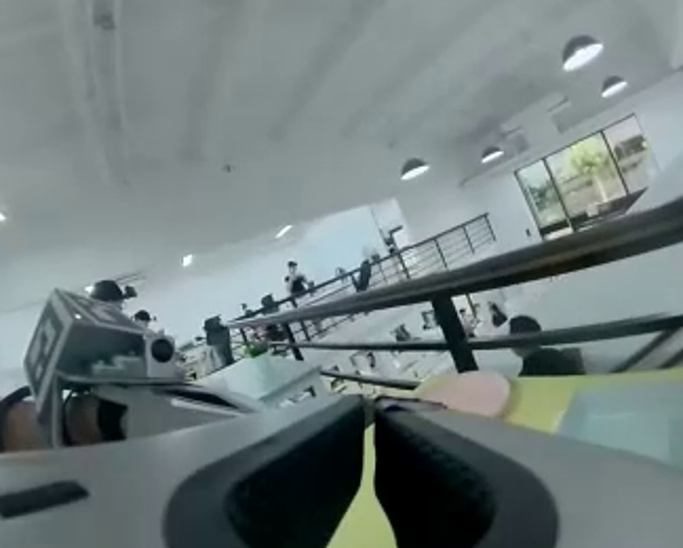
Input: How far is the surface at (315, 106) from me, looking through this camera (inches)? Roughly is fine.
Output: 181 in
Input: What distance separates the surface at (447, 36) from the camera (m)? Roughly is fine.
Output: 3.74 m
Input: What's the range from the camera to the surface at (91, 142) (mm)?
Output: 3197 mm
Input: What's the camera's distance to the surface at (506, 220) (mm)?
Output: 6239 mm
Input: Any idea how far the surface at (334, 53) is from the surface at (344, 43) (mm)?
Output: 199 mm
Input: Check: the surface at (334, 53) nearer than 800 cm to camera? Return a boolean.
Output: True
